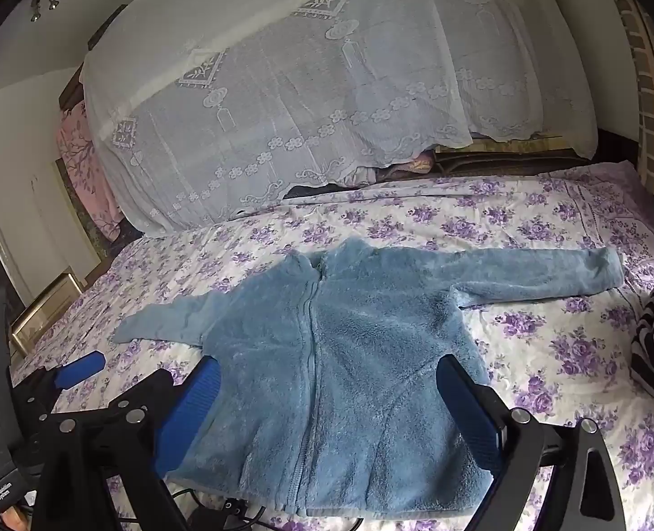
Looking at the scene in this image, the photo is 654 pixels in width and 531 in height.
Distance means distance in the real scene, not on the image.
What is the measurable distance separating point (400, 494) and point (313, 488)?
7.0 cm

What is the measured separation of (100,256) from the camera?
1.458 meters

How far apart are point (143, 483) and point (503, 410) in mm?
103

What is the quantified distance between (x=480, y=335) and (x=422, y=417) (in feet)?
0.414

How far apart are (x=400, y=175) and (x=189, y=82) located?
76.8cm

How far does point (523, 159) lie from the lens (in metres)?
0.581

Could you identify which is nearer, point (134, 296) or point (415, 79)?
point (415, 79)

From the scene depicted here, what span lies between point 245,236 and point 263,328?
0.404m

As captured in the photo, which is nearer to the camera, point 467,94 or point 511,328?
point 511,328

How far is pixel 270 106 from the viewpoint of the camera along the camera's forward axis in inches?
29.06

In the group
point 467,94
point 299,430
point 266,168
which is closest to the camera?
point 299,430

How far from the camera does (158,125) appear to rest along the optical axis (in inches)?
31.47

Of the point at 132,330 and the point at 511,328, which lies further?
the point at 132,330

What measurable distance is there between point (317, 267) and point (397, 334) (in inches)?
9.62

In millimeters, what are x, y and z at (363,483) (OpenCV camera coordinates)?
(29, 173, 171)

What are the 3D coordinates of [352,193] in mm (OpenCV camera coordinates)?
(62, -179, 676)

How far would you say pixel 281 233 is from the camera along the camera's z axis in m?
0.690

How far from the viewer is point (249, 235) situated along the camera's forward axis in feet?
2.365

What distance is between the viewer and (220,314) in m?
0.443

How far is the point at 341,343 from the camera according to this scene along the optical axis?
31.7 centimetres

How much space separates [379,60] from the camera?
570mm

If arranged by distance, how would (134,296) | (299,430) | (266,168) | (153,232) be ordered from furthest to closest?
(153,232), (266,168), (134,296), (299,430)

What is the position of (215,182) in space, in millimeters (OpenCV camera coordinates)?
(-402, -301, 916)
